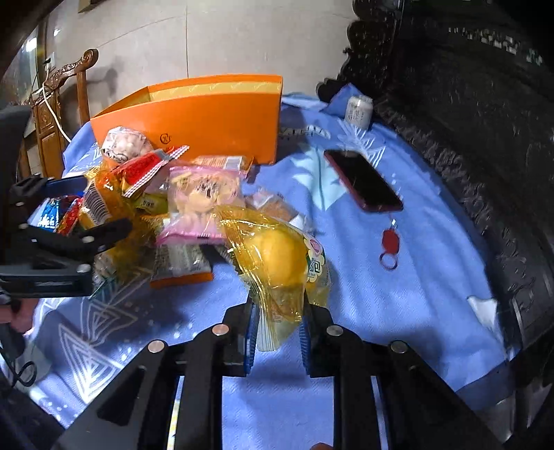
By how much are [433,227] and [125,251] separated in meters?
0.377

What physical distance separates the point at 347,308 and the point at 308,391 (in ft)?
0.273

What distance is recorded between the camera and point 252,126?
0.884 ft

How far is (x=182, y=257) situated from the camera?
7.18 inches

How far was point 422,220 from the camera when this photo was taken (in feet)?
0.852

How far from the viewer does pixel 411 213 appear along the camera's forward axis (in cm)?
27.0

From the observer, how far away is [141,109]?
22.9cm

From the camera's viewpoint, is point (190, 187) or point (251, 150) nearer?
point (190, 187)

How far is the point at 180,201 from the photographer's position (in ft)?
0.581

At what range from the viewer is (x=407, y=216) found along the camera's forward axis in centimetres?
26.6

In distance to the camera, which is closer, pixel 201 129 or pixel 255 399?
pixel 255 399

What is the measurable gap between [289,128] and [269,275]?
40.6 cm

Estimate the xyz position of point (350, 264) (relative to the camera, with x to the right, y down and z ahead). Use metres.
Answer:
(0.075, 0.030, 0.213)

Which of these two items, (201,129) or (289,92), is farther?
(289,92)

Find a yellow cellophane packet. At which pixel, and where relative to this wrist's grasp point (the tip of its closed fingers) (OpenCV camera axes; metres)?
(277, 262), offset (-0.002, -0.022, -0.020)

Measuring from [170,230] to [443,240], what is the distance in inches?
12.86

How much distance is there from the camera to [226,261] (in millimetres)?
205

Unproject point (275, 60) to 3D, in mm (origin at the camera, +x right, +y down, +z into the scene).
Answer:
(-10, -498, 457)
